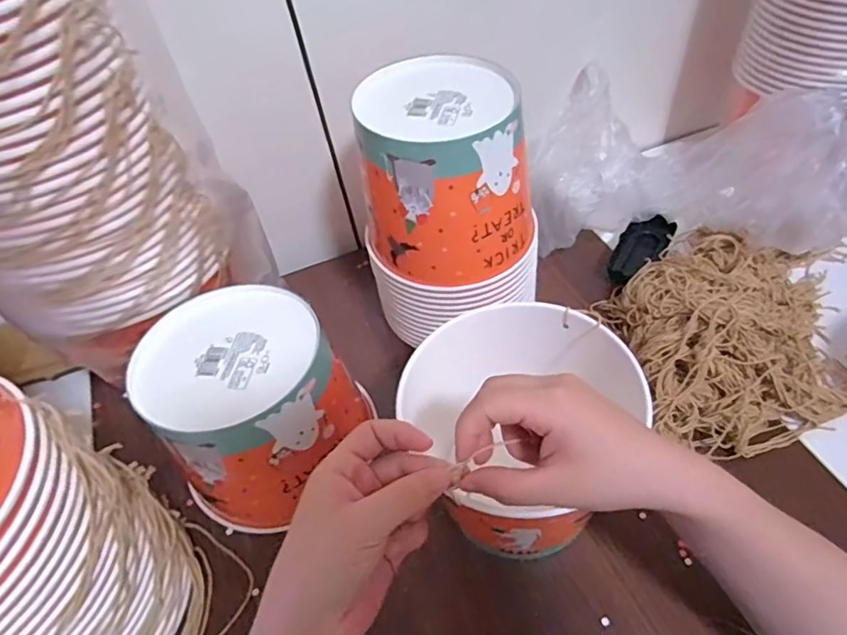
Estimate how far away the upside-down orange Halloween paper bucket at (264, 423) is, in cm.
43.0
